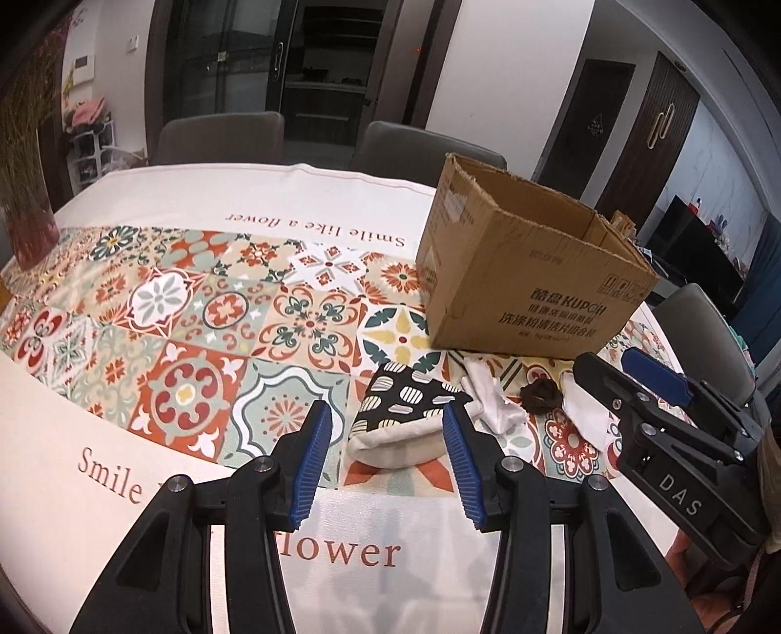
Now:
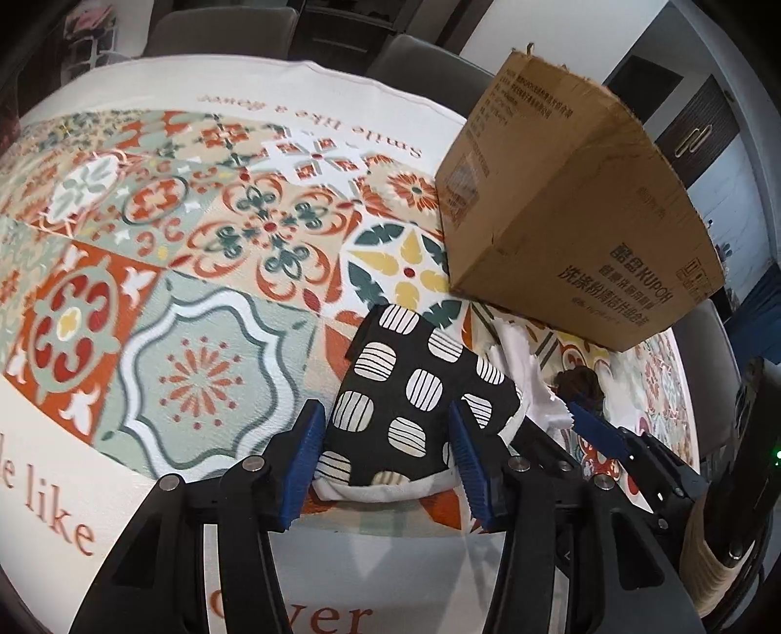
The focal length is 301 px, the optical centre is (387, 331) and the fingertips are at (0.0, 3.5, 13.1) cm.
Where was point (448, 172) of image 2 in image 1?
[423, 256]
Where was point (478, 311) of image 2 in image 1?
[453, 356]
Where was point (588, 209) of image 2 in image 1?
[499, 278]
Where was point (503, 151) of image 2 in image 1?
[445, 248]
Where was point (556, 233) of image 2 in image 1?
[484, 298]
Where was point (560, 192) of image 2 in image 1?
[475, 275]
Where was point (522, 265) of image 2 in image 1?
[471, 321]
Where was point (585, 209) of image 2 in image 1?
[497, 279]
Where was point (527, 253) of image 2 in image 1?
[471, 313]
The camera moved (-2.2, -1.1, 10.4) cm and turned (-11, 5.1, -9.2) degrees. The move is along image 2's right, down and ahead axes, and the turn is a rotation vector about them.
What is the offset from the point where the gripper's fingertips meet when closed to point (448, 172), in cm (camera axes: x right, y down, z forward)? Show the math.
In image 1: (423, 256)
Lens distortion: too large to triangulate
Depth ≈ 22.0 cm
Right of the camera ≈ 5.1 cm
Down from the camera ≈ -13.2 cm
From the fingertips = (right, down, depth) - fingertips = (5.1, -13.2, 22.0) - (0.0, 3.5, 13.1) = (5.1, -16.7, 8.9) cm
Would the fingertips close on that exact spot? no
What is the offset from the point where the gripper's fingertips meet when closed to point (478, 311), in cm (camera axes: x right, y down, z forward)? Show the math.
In image 1: (453, 356)
Lens distortion: small
Corrected for the turn = (453, 356) rotated by (11, -5.1, 9.2) degrees = (425, 306)
Parallax in x = 425 - 478 = -53 px
Pixels from centre = 425 - 387 = 38 px
Depth = (focal length * move right - pixels from centre * move ahead) / parallax = (301 * (-2.2) - 38 * 10.4) / (-53) = (-662.2 - 395.2) / (-53) = -1057.4 / (-53) = 20.0 cm
Right of the camera ≈ 6.3 cm
Down from the camera ≈ -1.4 cm
From the fingertips = (right, down, depth) - fingertips = (6.3, -1.4, 20.0) - (0.0, 3.5, 13.1) = (6.3, -4.9, 6.9) cm
Would the fingertips close on that exact spot? no
